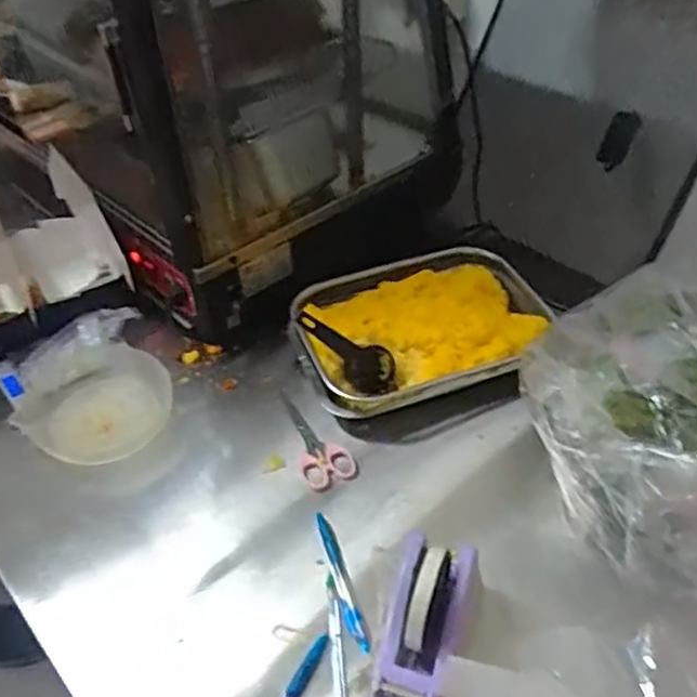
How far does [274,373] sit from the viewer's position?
0.856 m

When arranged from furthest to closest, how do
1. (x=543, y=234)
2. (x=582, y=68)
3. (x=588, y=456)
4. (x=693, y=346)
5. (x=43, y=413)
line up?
(x=543, y=234) → (x=582, y=68) → (x=43, y=413) → (x=693, y=346) → (x=588, y=456)

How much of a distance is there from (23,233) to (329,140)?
16.77 inches

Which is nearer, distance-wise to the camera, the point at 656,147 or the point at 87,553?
the point at 87,553

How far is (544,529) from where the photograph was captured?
0.694 m

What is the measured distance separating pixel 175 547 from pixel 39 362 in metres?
0.287

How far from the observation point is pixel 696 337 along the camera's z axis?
68.2cm

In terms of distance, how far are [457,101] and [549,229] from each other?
1.280 ft

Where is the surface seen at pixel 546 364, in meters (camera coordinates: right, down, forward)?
(0.199, 0.016, 0.698)

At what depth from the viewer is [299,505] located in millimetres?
714

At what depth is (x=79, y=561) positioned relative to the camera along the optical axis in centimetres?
72.9

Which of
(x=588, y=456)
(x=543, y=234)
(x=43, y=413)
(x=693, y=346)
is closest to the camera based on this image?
(x=588, y=456)

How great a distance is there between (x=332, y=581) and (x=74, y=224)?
0.621 meters

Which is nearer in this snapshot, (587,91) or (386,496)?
(386,496)

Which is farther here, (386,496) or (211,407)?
(211,407)

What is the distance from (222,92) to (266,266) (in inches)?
8.47

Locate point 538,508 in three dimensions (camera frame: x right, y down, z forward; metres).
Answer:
(0.194, 0.163, 0.708)

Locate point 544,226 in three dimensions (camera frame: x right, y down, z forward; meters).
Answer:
(0.365, -0.226, 1.292)

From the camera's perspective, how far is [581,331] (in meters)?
0.744

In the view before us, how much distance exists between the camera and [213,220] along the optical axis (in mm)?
993

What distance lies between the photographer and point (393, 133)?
0.984m

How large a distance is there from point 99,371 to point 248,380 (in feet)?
0.578

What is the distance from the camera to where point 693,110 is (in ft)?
3.660
